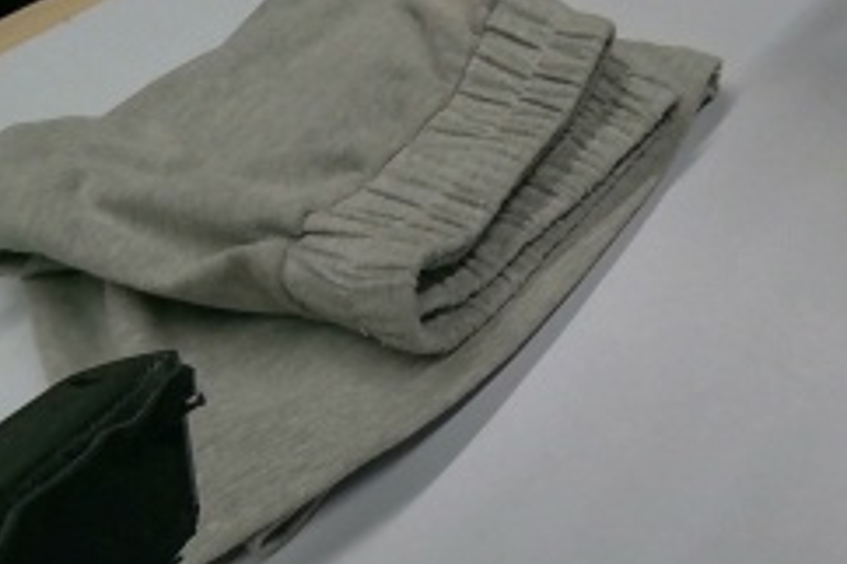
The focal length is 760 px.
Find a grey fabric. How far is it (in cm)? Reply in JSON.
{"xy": [365, 183], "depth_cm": 22.8}
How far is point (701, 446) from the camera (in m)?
0.195
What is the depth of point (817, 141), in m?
0.267
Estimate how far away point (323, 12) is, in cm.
31.0
